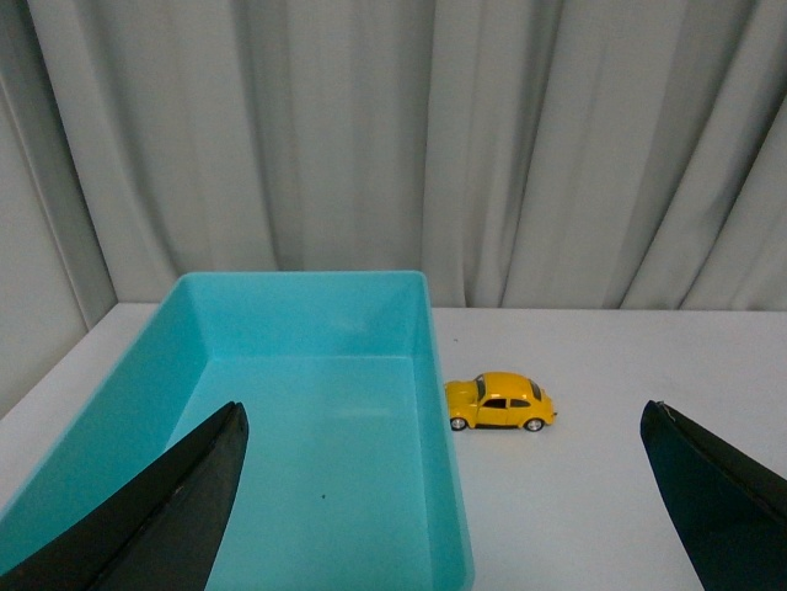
### The toy seen at (501,402), left of the hand or right of it? Tell me briefly.
right

### Estimate depth: the toy seen at (501,402). Roughly is fine. Tell me briefly.
Roughly 43 centimeters.

